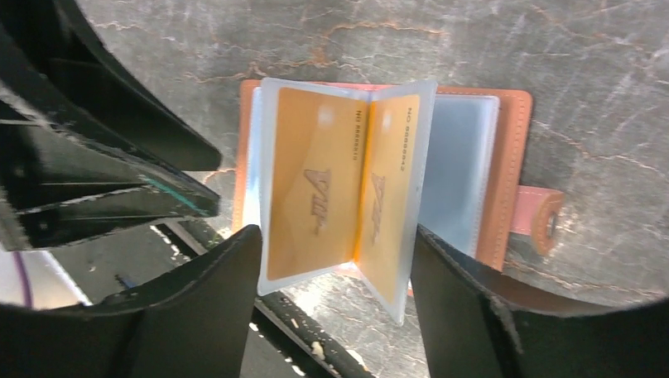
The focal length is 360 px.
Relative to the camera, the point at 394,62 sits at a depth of 0.180 m.
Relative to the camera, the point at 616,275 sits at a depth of 0.145 m.
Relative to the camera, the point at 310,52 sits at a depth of 0.201 m.
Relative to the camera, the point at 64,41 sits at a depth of 0.154 m.
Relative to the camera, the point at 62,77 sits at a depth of 0.162 m.
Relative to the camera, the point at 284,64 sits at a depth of 0.210 m.
